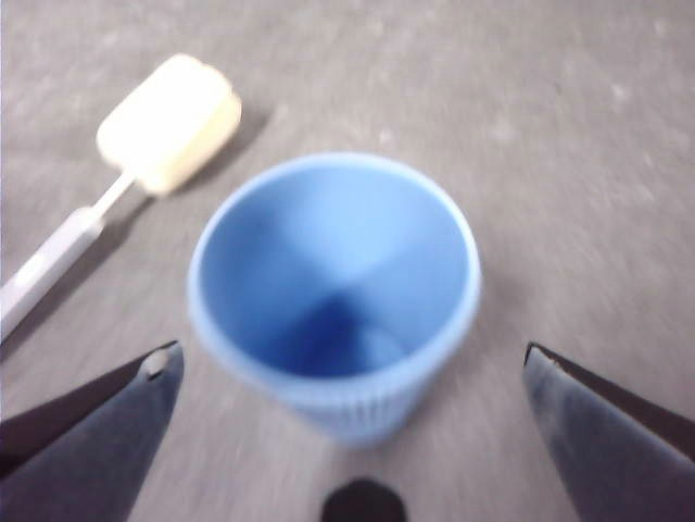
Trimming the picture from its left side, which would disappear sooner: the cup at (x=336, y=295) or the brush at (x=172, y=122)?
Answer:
The brush.
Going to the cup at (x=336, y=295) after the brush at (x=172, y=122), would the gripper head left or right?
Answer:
Right.
